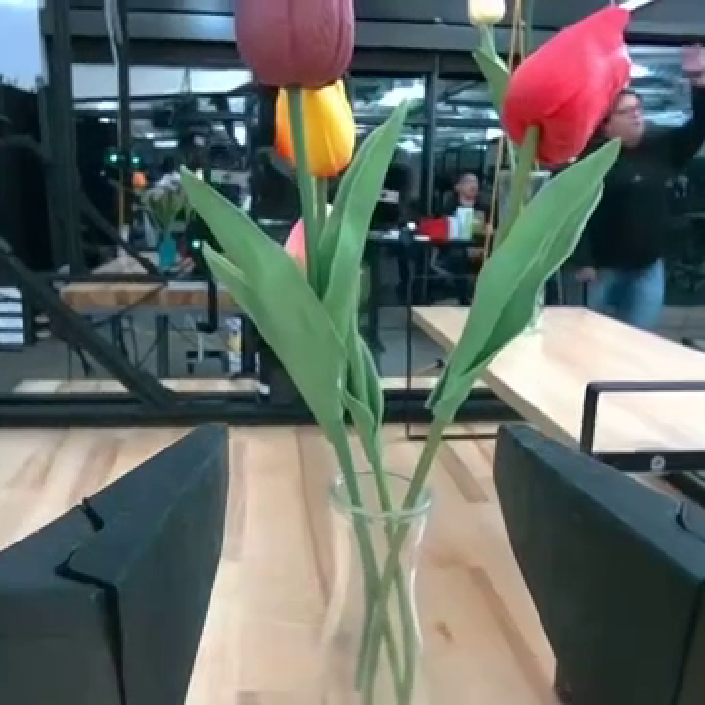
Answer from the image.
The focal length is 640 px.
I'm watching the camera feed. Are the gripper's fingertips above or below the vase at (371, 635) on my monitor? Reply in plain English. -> In the picture, the gripper's fingertips are above the vase at (371, 635).
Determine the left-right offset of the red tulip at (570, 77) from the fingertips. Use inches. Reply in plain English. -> In the left-right direction, the red tulip at (570, 77) is displaced from the claw by 2.7 in to the right.
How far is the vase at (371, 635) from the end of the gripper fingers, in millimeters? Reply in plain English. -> The distance separating the vase at (371, 635) from the fingertips is 204 mm.
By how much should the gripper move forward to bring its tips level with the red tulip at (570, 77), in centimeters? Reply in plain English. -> The along-axis distance from the fingertips to the red tulip at (570, 77) works out to 11.6 cm.
